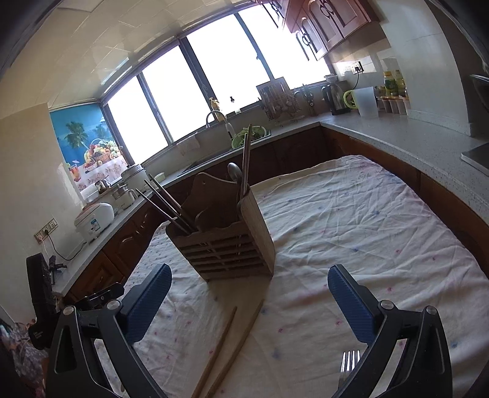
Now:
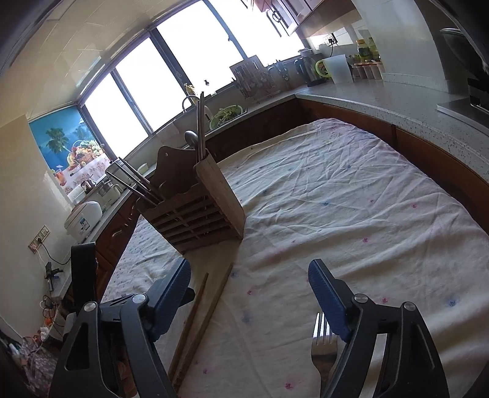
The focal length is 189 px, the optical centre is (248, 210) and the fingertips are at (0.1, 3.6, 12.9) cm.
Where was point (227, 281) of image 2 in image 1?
[257, 317]
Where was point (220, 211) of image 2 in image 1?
[257, 249]
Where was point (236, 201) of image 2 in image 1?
[270, 238]
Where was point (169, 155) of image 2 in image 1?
[206, 185]
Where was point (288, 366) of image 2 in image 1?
[315, 396]
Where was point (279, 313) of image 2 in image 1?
[309, 351]
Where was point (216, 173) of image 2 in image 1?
[256, 210]
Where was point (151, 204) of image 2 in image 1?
[183, 232]
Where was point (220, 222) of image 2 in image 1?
[254, 259]
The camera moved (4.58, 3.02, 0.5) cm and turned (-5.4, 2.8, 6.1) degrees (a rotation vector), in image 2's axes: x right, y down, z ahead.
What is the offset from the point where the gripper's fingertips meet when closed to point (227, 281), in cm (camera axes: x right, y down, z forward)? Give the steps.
Match in image 1: (257, 317)
Lens distortion: too large to triangulate
Depth by eye ≈ 25.1 cm
Right of the camera ≈ -3.0 cm
Down from the camera ≈ 9.9 cm
Offset = (right, down, depth) − fingertips = (-3.0, 9.9, 25.1) − (0.1, 3.6, 12.9) = (-3.1, 6.3, 12.2) cm
Between the fingers? no
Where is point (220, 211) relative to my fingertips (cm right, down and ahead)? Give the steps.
Match in image 1: (257, 249)
Lens distortion: small
With the camera's turn undone = (257, 249) rotated by (5.4, -2.8, -6.1) degrees = (251, 230)
Parallax in x = 251 − 220 = 31 px
Pixels from centre = 251 − 248 = 3 px
Depth = (focal length × move right − pixels from centre × move ahead) / parallax = (189 × 4.58 − 3 × 0.5) / 31 = (865.62 − 1.5) / 31 = 864.12 / 31 = 27.9 cm
Right of the camera = (x − centre x) × depth / focal length = (220 − 248) × 27.9 / 189 = -4.1 cm
Down from the camera = (y − centre y) × depth / focal length = (211 − 210) × 27.9 / 189 = 0.1 cm
Offset = (right, down, depth) − fingertips = (-4.1, 0.1, 27.9) − (0.1, 3.6, 12.9) = (-4.2, -3.5, 15.0) cm
Between the fingers? no
